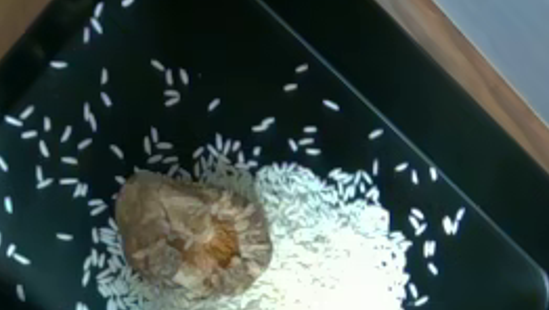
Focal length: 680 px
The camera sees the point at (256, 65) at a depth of 30 centimetres.
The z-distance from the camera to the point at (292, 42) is 30 centimetres.
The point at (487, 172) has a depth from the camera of 32 centimetres.
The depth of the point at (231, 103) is 29 centimetres.
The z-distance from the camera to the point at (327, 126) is 31 centimetres.
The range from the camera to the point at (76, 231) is 26 centimetres.
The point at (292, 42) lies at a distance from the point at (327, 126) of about 4 centimetres.
